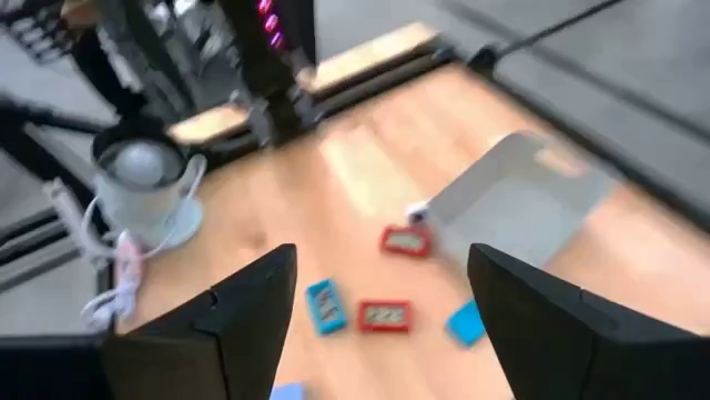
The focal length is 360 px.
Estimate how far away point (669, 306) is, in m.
0.394
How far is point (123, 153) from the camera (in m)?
0.470
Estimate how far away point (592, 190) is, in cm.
44.2
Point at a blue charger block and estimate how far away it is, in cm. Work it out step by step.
Pixel: (464, 326)
Edge pixels: (457, 311), (479, 336)
Size in the image = √((479 - 457)² + (336 - 311)²) = 33 px
Actual size ≈ 3.5 cm
Depth = focal length × actual size / size in the image = 360 × 3.5 / 33 = 38.2 cm
